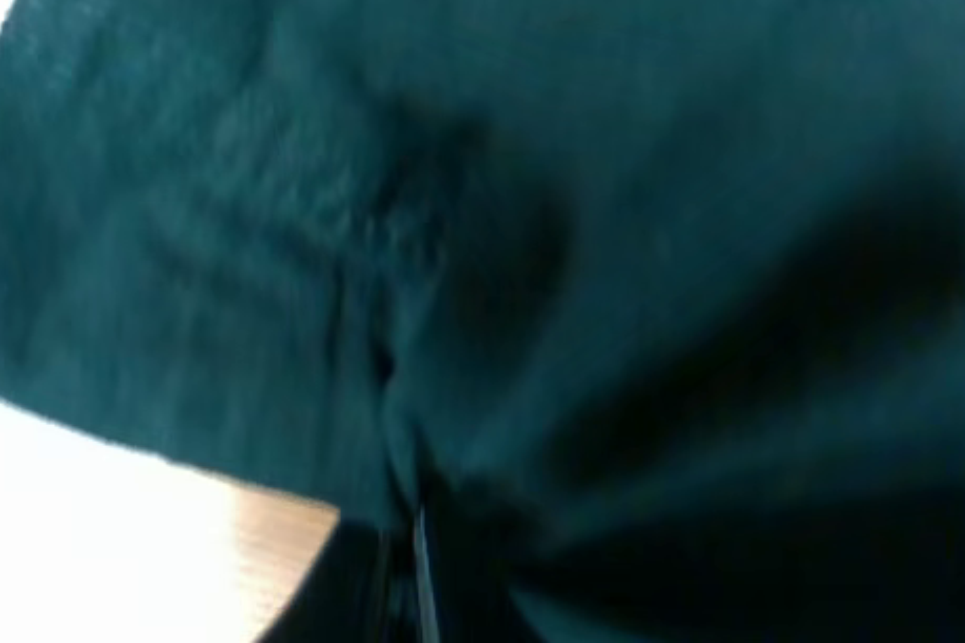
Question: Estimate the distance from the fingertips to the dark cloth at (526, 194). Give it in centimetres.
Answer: 5.0 cm

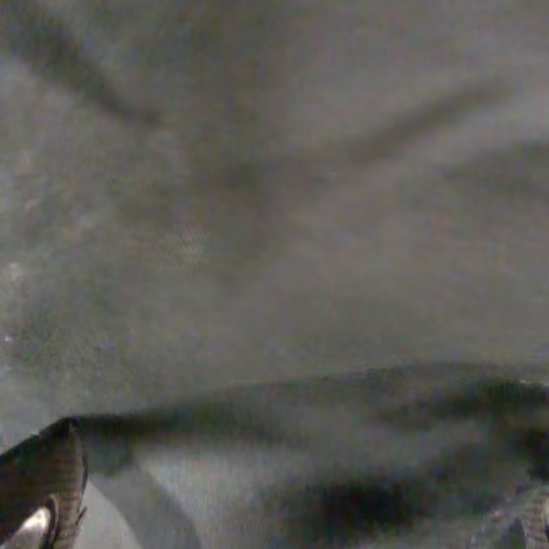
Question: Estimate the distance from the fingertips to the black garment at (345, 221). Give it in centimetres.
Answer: 4.1 cm

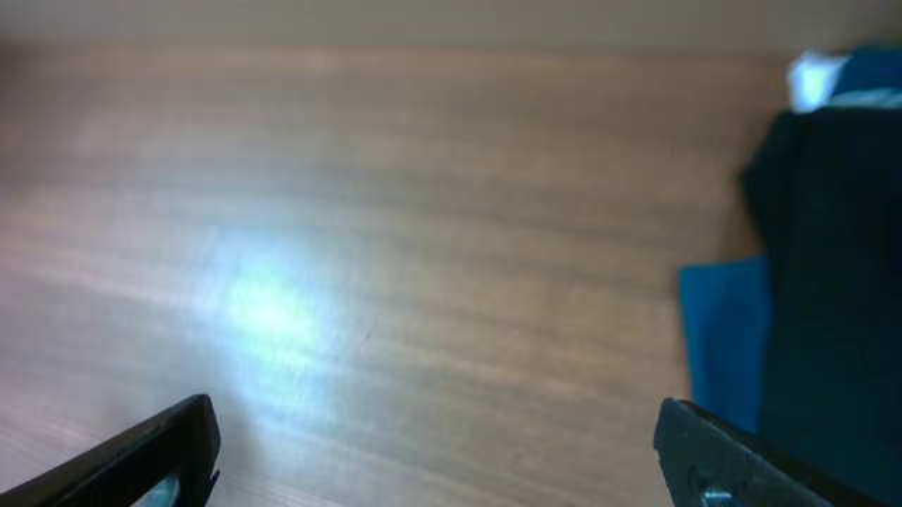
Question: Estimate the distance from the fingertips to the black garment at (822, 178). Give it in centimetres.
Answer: 43.0 cm

